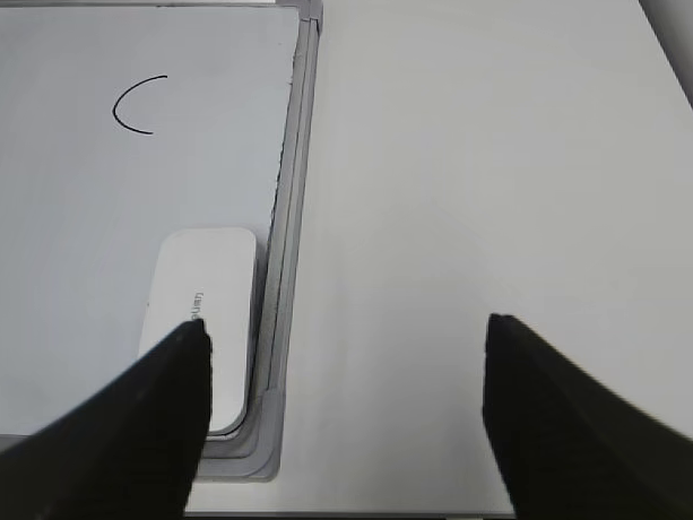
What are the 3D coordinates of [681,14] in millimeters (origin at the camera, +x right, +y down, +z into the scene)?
(314, -231, 513)

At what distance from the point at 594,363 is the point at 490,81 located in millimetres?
265

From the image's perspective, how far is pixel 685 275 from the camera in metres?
0.370

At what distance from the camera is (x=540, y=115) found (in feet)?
1.508

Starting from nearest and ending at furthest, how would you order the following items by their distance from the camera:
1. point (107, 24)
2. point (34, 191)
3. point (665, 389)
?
point (665, 389)
point (34, 191)
point (107, 24)

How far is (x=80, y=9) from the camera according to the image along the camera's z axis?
557 millimetres

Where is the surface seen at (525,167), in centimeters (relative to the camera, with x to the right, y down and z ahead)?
(13.8, -7.2, 42.8)

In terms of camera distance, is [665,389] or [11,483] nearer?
[11,483]

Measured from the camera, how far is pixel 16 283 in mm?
377

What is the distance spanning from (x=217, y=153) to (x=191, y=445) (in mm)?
361

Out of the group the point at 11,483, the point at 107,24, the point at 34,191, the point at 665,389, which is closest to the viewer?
the point at 11,483

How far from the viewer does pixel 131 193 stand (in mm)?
419

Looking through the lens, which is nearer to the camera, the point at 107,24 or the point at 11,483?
the point at 11,483

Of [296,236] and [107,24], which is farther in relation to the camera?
[107,24]

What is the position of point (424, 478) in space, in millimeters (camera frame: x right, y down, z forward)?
(42, 118, 305)

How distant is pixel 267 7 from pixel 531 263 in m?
0.371

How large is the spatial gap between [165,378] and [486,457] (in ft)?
0.844

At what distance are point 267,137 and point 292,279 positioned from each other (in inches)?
5.45

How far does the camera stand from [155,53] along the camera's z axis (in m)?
0.514

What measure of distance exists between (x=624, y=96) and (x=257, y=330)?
0.368 m

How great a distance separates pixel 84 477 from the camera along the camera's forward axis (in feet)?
0.222

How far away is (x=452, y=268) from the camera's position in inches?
14.89

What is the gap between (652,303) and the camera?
1.178 ft
